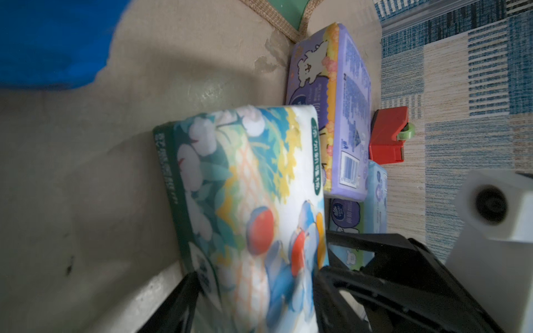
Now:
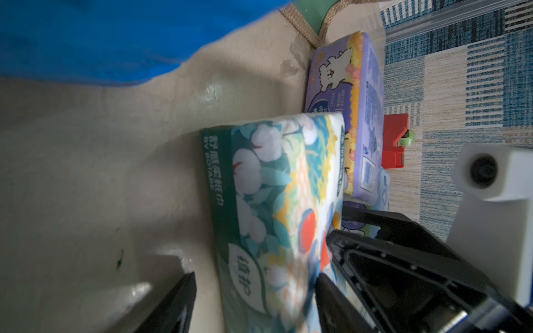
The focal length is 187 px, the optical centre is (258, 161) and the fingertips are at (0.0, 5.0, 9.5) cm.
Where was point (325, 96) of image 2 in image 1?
[303, 92]
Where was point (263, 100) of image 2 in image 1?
[235, 99]
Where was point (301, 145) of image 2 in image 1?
[242, 137]
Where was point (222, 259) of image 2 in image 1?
[188, 260]
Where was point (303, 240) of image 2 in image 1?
[255, 240]
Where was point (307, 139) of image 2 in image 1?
[250, 130]
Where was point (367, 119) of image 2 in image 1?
[346, 113]
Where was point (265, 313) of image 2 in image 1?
[223, 314]
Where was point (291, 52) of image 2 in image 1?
[266, 49]
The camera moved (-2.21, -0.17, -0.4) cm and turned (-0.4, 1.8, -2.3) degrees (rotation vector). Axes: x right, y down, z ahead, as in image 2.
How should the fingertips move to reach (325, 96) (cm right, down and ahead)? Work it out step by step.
In image 1: (303, 92)
Lens distortion: small
Corrected for the turn = (303, 92) rotated by (0.4, -1.8, 2.3) degrees = (300, 93)
Disparity in x = 300 - 325 = -25 px
Pixels from centre = 300 - 258 = 42 px
Depth = (focal length * move right - pixels from centre * move ahead) / disparity = (187 * (-2.21) - 42 * (-0.4)) / (-25) = (-413.27 - (-16.8)) / (-25) = -396.47 / (-25) = 15.9 cm
Right of the camera ~ 5.8 cm
Down from the camera ~ -5.2 cm
From the fingertips = (right, down, depth) - fingertips = (5.8, -5.2, 15.9) - (0.0, 5.0, 9.5) = (5.8, -10.2, 6.4) cm
Would the fingertips close on that exact spot? no
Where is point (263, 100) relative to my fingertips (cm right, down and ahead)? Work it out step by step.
In image 1: (235, 99)
Lens distortion: small
Corrected for the turn = (235, 99) rotated by (0.4, -1.8, 2.3) degrees = (232, 96)
Disparity in x = 232 - 263 = -31 px
Pixels from centre = 232 - 258 = -26 px
Depth = (focal length * move right - pixels from centre * move ahead) / disparity = (187 * (-2.21) - (-26) * (-0.4)) / (-31) = (-413.27 - 10.4) / (-31) = -423.67 / (-31) = 13.7 cm
Right of the camera ~ 0.4 cm
Down from the camera ~ -4.2 cm
From the fingertips = (right, down, depth) - fingertips = (0.4, -4.2, 13.7) - (0.0, 5.0, 9.5) = (0.4, -9.2, 4.2) cm
Would the fingertips close on that exact spot? no
